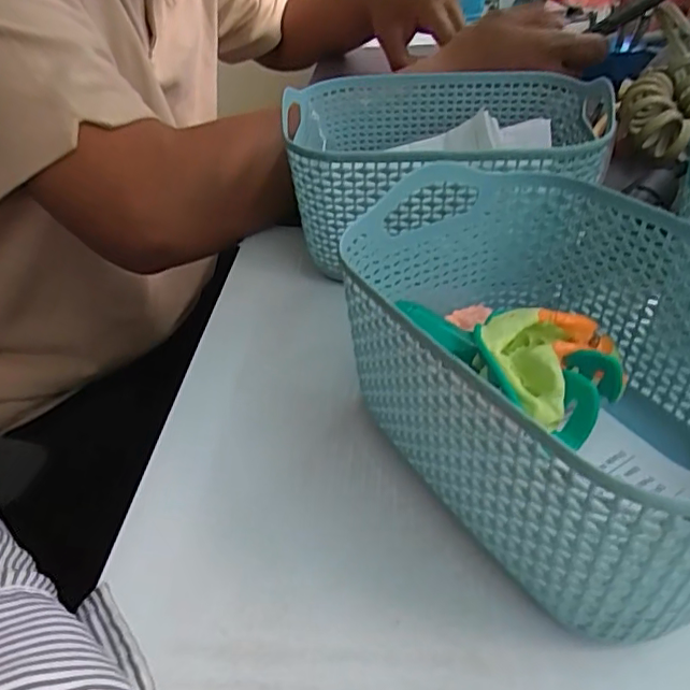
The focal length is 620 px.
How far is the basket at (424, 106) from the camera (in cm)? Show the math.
Edge pixels: (294, 188), (615, 123)
Physical span: about 19.1 cm
Span in pixels = sqrt((615 - 294)^2 + (188 - 123)^2) = 328 px
Depth = focal length * physical span / span in pixels = 620 * 19.1 / 328 = 36.1 cm
